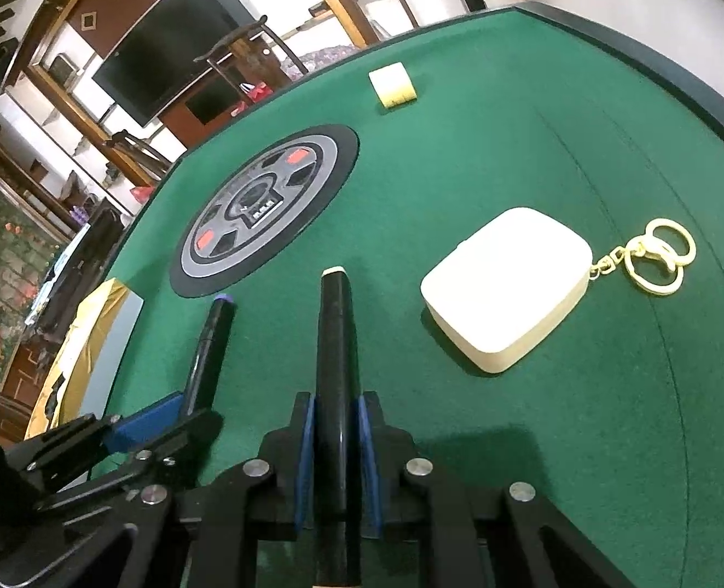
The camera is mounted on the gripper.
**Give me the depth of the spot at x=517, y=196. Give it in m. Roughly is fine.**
Looks like 0.16 metres.

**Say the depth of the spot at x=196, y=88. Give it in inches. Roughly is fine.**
It's 73 inches away.

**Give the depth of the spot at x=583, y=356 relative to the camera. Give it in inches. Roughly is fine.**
Maybe 4 inches.

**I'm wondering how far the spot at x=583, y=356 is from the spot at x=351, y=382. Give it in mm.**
It's about 88 millimetres.

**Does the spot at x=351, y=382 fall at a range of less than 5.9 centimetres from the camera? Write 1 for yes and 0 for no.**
0

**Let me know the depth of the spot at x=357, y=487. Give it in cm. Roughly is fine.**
I'd say 10 centimetres.

